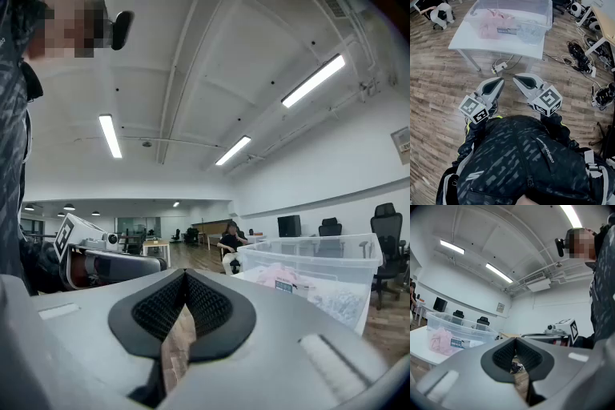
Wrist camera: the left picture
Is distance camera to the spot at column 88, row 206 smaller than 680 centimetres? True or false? True.
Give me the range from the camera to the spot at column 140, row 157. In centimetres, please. About 335.0 centimetres.
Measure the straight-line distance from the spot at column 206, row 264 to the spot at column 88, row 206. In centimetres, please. About 577.3 centimetres.
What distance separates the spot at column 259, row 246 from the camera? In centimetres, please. About 71.3 centimetres.
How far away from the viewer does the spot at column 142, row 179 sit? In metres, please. About 3.320 metres.
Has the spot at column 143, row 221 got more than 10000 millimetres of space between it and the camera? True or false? False.
